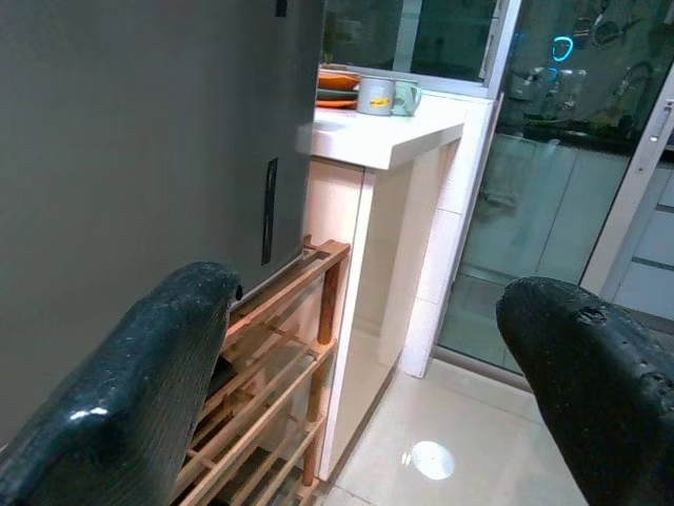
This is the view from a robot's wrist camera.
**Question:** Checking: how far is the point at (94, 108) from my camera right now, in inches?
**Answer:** The depth is 9.5 in.

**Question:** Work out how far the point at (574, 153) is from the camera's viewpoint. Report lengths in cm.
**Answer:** 108.9 cm, roughly.

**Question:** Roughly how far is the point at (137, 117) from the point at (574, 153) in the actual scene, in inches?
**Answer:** It comes to 44.0 in.

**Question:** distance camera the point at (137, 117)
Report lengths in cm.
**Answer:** Roughly 26.9 cm.

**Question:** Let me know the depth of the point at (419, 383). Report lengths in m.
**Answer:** It's 1.251 m away.

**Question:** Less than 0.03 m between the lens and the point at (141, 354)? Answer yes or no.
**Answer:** no

